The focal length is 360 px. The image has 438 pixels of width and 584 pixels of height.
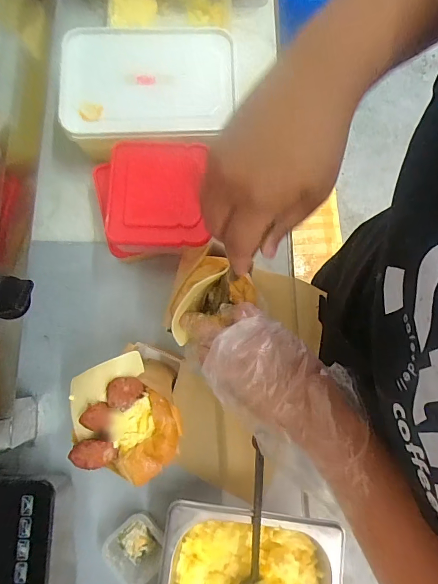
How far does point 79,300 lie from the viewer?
1.483ft

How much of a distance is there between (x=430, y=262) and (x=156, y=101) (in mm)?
391

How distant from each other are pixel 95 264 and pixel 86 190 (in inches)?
4.15

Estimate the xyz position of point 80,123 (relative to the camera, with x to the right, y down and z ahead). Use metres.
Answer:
(-0.165, -0.201, 0.431)

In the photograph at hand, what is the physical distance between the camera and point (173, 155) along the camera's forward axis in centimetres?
41.1

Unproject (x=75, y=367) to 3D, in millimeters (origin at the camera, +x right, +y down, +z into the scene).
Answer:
(-176, 92, 441)

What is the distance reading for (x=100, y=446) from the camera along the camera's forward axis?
320 millimetres

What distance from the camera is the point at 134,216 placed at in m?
0.392

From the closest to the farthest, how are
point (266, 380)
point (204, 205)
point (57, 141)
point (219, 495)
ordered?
1. point (204, 205)
2. point (266, 380)
3. point (219, 495)
4. point (57, 141)

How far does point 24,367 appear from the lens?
1.457 feet

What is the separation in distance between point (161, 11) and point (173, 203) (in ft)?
1.136

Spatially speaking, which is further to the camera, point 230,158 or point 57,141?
point 57,141

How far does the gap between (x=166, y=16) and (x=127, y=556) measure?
71.4 cm

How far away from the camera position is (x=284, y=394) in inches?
11.26

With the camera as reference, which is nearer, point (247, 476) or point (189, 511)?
point (189, 511)

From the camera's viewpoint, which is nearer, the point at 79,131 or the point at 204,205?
the point at 204,205

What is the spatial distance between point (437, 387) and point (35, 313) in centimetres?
42.6

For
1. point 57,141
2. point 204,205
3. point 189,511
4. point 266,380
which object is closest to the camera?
point 204,205

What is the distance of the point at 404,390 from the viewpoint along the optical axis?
184mm

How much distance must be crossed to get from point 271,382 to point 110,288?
25.6 cm

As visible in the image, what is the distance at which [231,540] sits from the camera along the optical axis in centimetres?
36.9

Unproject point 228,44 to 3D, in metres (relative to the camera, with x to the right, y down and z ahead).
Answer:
(0.012, -0.303, 0.441)

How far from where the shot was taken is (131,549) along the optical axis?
1.264ft
